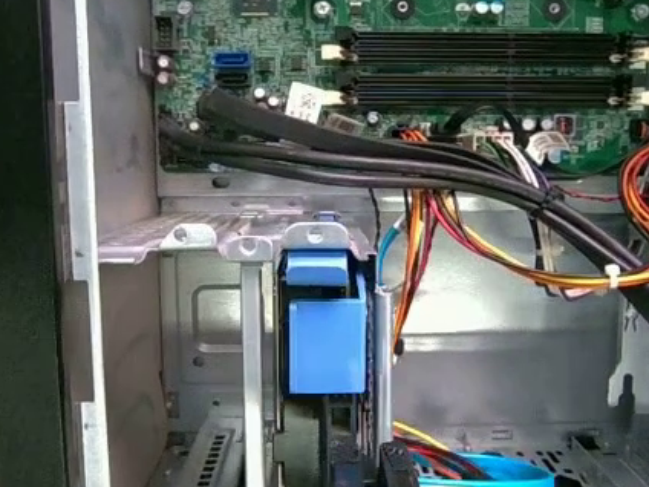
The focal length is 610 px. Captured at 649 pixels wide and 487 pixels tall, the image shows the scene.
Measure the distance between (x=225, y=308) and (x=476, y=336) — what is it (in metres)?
0.138

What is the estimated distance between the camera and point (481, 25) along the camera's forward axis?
0.966 feet

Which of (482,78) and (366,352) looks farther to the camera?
(482,78)

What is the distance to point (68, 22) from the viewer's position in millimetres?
146

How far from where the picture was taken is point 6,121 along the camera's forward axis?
0.470 feet

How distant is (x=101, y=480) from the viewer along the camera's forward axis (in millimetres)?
162

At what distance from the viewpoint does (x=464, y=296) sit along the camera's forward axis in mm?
331

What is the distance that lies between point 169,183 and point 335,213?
90 mm

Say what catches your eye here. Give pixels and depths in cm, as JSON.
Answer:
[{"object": "disk", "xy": [323, 345], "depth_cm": 16.8}]

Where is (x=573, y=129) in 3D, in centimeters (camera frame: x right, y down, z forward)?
(12.3, -5.6, 29.6)

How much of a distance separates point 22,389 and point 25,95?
0.236 ft

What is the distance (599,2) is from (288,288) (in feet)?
0.768

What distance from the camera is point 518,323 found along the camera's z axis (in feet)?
1.091

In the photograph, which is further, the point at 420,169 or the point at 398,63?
the point at 398,63

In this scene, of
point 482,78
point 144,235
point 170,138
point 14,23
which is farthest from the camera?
point 482,78

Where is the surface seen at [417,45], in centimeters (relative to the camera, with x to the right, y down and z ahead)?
(4.5, -9.6, 29.1)

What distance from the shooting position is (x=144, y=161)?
0.288 meters

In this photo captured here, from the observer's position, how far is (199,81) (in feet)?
0.968
